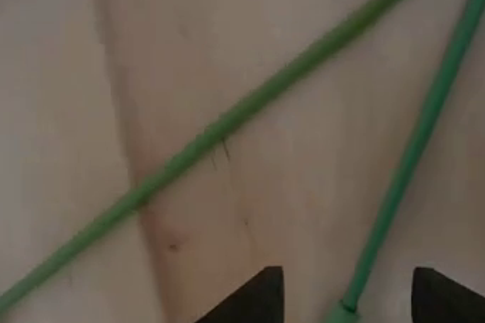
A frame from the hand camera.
Range to the thin green stem located at 409,167?

12.1 cm.

left or right of the jaws: the thin green stem located at 409,167

Right.

